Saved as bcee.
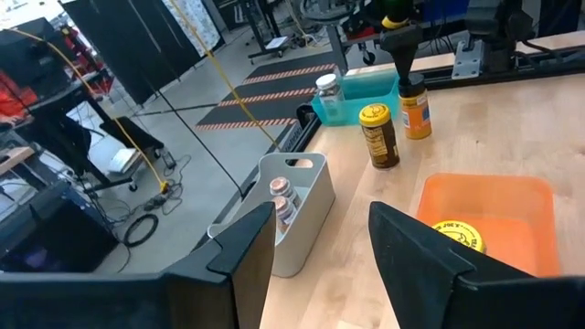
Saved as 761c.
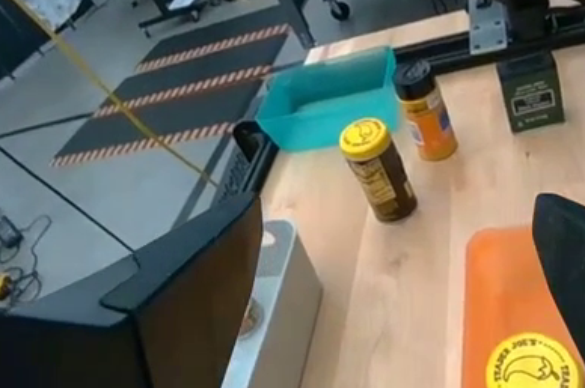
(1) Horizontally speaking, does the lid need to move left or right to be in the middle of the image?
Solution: left
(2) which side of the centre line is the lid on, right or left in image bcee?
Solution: right
